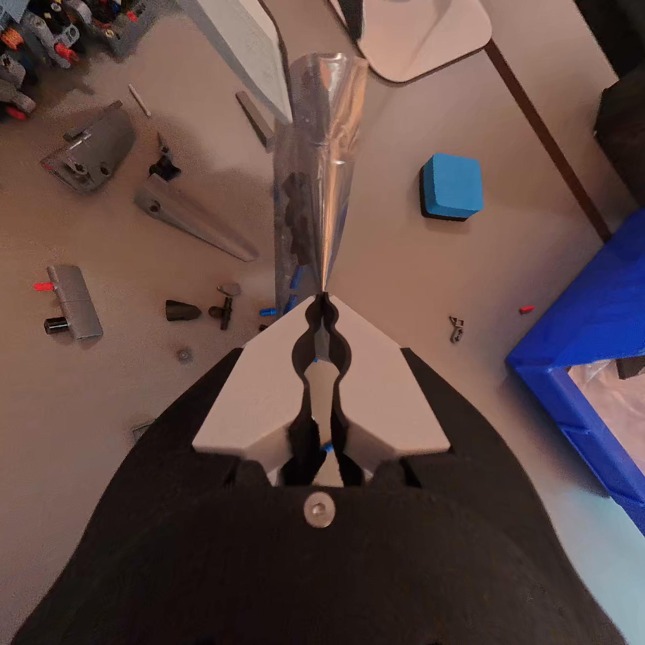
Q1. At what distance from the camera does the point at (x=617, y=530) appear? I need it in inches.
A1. 10.4 in from the camera.

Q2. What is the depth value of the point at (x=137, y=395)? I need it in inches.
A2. Looks like 7.1 in.

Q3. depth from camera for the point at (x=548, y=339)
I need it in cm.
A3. I'd estimate 22.9 cm.

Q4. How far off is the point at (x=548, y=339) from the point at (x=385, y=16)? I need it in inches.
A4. Roughly 13.2 in in a straight line.

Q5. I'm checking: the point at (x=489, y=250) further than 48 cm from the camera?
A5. no

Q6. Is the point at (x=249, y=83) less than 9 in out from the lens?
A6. yes

